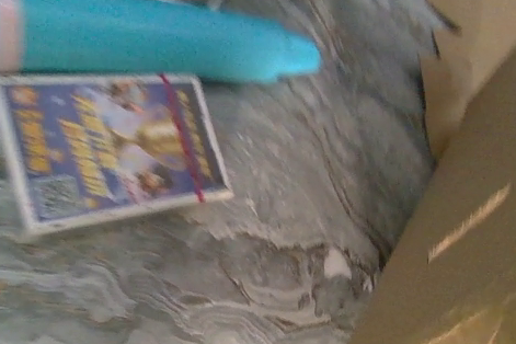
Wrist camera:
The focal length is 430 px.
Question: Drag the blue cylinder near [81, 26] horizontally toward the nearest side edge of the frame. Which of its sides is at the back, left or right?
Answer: right

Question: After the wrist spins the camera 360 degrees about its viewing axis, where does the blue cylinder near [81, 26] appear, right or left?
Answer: left

